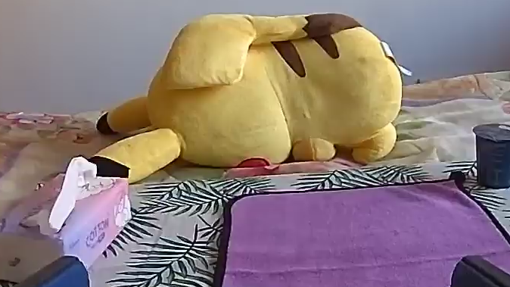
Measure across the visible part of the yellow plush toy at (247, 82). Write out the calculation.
Physical size ~ 21.2 cm
Edge pixels: (242, 15), (253, 157)
Size in pixels = sqrt((253 - 242)**2 + (157 - 15)**2) = 142 px
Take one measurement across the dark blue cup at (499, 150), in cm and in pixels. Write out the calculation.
Physical size ~ 7.9 cm
Edge pixels: (499, 123), (499, 188)
Size in pixels = 188 - 123 = 65 px
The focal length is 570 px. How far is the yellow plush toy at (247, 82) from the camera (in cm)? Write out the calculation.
Distance from the camera = focal length * physical size / size in pixels = 570 * 21.2 / 142 = 85.1 cm
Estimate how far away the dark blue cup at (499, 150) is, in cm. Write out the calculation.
Distance from the camera = focal length * physical size / size in pixels = 570 * 7.9 / 65 = 69.3 cm
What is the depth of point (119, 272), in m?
0.509
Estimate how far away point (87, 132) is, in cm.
99.9
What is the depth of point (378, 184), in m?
0.692
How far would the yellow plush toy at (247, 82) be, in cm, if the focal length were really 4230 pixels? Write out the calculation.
Distance from the camera = focal length * physical size / size in pixels = 4230 * 21.2 / 142 = 631.5 cm
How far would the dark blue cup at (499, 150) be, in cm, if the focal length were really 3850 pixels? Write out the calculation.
Distance from the camera = focal length * physical size / size in pixels = 3850 * 7.9 / 65 = 467.9 cm
